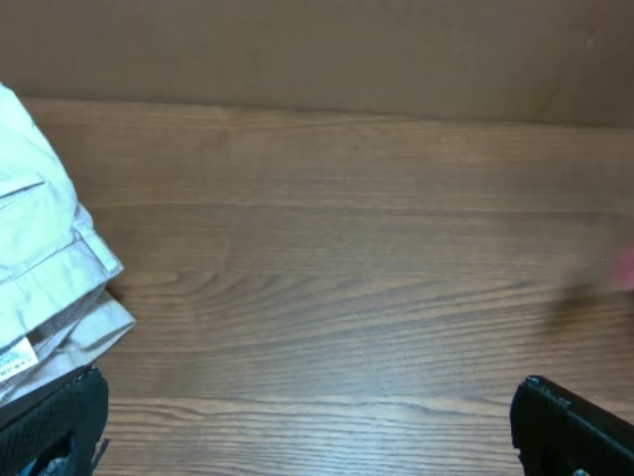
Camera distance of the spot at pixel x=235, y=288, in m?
0.426 metres
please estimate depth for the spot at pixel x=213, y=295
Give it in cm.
42.0 centimetres
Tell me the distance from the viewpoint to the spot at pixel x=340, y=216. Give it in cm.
48.8 centimetres
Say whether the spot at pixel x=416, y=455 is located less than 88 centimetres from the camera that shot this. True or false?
true
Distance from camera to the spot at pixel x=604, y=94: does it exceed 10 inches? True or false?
true
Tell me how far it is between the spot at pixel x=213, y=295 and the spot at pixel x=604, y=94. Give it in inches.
22.2 inches
